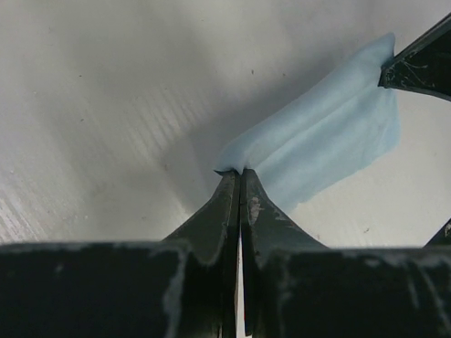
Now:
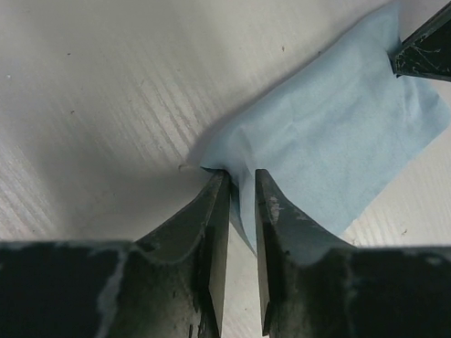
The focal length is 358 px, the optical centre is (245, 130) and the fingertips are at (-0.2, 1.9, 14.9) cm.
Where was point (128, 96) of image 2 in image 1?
[125, 108]
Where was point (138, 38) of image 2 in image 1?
[134, 64]
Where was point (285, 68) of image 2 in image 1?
[255, 88]
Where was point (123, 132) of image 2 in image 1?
[121, 136]
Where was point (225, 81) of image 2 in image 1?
[203, 98]
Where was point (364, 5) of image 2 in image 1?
[323, 36]
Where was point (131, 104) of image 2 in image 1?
[128, 115]
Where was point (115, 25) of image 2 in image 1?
[117, 54]
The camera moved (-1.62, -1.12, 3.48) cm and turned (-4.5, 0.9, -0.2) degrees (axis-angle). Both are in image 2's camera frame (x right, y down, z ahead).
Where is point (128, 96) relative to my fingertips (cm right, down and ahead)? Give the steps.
Match in image 1: (125, 108)
Lens distortion: small
Corrected for the turn = (125, 108) rotated by (4.5, -0.9, 0.2) degrees = (118, 79)
Parallax in y = 79 - 96 = -17 px
Pixels from centre = 79 - 130 = -51 px
Depth = (focal length × move down - pixels from centre × move ahead) / parallax = (358 × (-1.12) - (-51) × 3.48) / (-17) = (-400.96 - (-177.48)) / (-17) = -223.48 / (-17) = 13.1 cm
Right of the camera = (x - centre x) × depth / focal length = (128 - 245) × 13.1 / 358 = -4.3 cm
Down from the camera = (y - centre y) × depth / focal length = (96 - 130) × 13.1 / 358 = -1.2 cm
From the fingertips = (right, down, depth) - fingertips = (-4.3, -1.2, 13.1) - (-0.2, 1.9, 14.9) = (-4.1, -3.1, -1.8) cm
Would the fingertips close on that exact spot? no
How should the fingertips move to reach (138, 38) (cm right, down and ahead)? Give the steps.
Match in image 1: (134, 64)
Lens distortion: small
Corrected for the turn = (134, 64) rotated by (4.5, -0.9, 0.2) degrees = (126, 34)
Parallax in x = 126 - 138 = -12 px
Pixels from centre = 126 - 245 = -119 px
Depth = (focal length × move right - pixels from centre × move ahead) / parallax = (358 × (-1.62) - (-119) × 3.48) / (-12) = (-579.96 - (-414.12)) / (-12) = -165.84 / (-12) = 13.8 cm
Right of the camera = (x - centre x) × depth / focal length = (138 - 245) × 13.8 / 358 = -4.1 cm
Down from the camera = (y - centre y) × depth / focal length = (38 - 130) × 13.8 / 358 = -3.5 cm
From the fingertips = (right, down, depth) - fingertips = (-4.1, -3.5, 13.8) - (-0.2, 1.9, 14.9) = (-3.9, -5.4, -1.1) cm
Would the fingertips close on that exact spot? no
